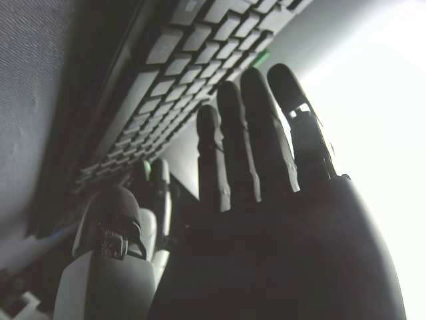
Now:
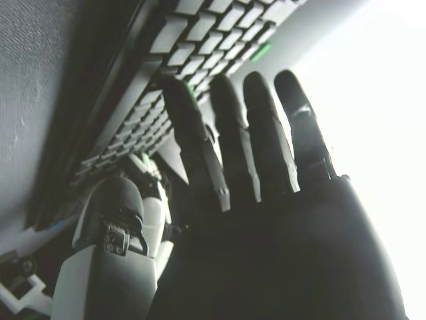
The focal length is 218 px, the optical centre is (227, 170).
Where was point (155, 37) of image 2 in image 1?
[150, 48]
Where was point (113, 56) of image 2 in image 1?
[109, 67]
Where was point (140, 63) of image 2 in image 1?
[137, 73]
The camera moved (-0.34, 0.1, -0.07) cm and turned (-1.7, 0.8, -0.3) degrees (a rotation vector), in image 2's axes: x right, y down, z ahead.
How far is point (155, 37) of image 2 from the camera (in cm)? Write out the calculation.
Match in image 1: (150, 48)
Lens distortion: small
With the camera's turn undone = (150, 48) rotated by (1.7, -0.8, 0.3) degrees = (146, 38)
Shift in x = 146 - 155 = -9 px, too small to triangulate
Depth ≈ 9.5 cm
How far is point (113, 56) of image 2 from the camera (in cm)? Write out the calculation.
Match in image 1: (109, 67)
Lens distortion: small
With the camera's turn undone = (109, 67) rotated by (1.7, -0.8, 0.3) degrees = (104, 57)
Shift in x = 104 - 113 = -9 px, too small to triangulate
Depth ≈ 9.7 cm
